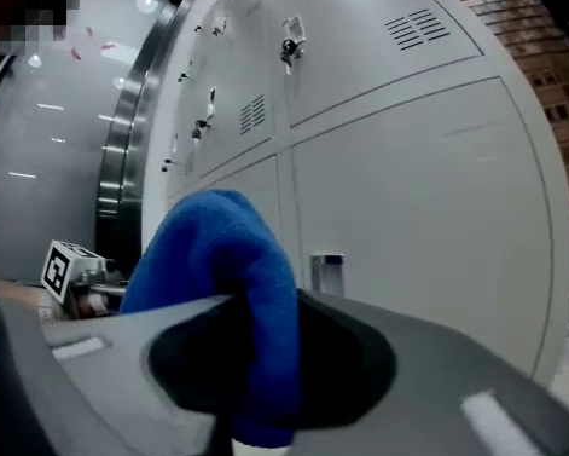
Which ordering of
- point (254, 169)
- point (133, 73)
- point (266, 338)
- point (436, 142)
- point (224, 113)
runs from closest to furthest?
point (266, 338) < point (436, 142) < point (254, 169) < point (224, 113) < point (133, 73)

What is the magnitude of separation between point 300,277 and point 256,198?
0.140 meters

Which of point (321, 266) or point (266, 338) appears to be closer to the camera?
point (266, 338)

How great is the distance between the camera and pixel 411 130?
14.9 centimetres

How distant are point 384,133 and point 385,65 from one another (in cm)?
9.1

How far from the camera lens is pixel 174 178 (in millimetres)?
577

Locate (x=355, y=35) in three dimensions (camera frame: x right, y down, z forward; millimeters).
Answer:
(107, -265, 164)

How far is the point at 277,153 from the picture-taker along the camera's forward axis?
263mm

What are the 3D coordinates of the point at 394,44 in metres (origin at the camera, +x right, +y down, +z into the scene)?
(0.141, -0.217, 0.137)

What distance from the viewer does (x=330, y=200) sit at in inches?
8.35

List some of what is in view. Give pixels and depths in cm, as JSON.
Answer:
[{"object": "cloth", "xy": [220, 280], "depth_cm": 9.5}, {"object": "door", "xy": [419, 205], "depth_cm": 15.2}]

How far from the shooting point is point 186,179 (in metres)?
0.495

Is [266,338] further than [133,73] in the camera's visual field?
No

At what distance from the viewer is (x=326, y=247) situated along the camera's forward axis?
21.7 cm

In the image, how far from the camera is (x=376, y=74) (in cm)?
15.9

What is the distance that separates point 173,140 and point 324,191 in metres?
0.739

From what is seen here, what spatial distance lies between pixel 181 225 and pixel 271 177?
0.648 feet

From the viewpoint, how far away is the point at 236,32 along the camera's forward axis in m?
0.372
